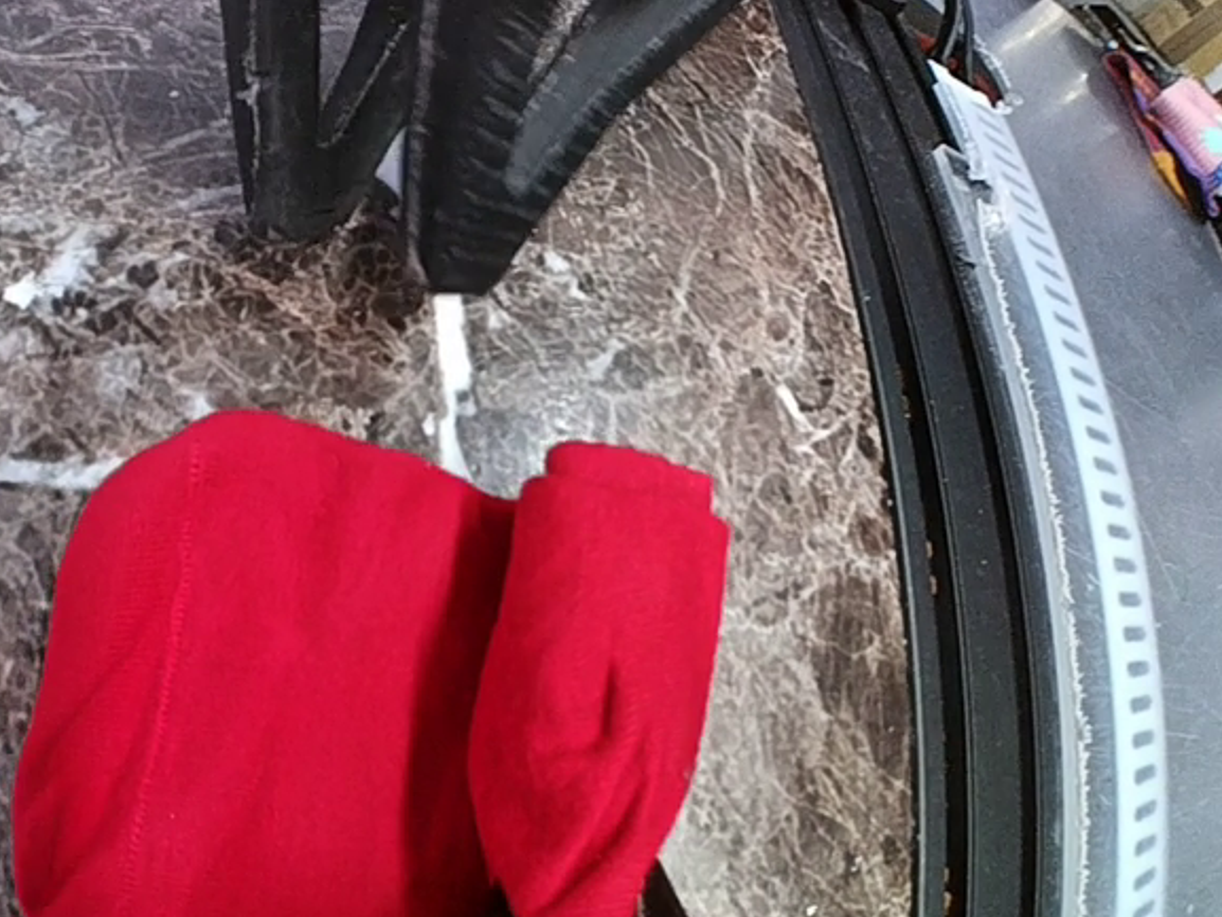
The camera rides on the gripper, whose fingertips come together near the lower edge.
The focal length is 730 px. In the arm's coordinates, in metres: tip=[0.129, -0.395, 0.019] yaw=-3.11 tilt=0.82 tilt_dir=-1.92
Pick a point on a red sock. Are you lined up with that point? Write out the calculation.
Red sock: at (594, 689)
Where the gripper would land if it went straight down: (553, 870)
Gap right in the picture ≈ -0.005 m (measured parallel to the ground, though from here the point appears right of the landing spot)
Gap up in the picture ≈ 0.025 m
Picture right, in the arm's axes = (cos(yaw), sin(yaw)) = (cos(-3.11), sin(-3.11)) = (-1.000, -0.032)
Picture up, in the arm's axes = (-sin(yaw), cos(yaw)) = (0.032, -1.000)
Move = gap right × picture right + gap up × picture up = -0.005 × (-1.000, -0.032) + 0.025 × (0.032, -1.000) = (0.006, -0.025) m
New position = tip + move = (0.129, -0.395) + (0.006, -0.025) = (0.135, -0.420) m
Length of the move = √(0.006² + (-0.025)²) = 0.026 m
Lined up (within 0.02 m)? 0.026 ≥ 0.02, so no
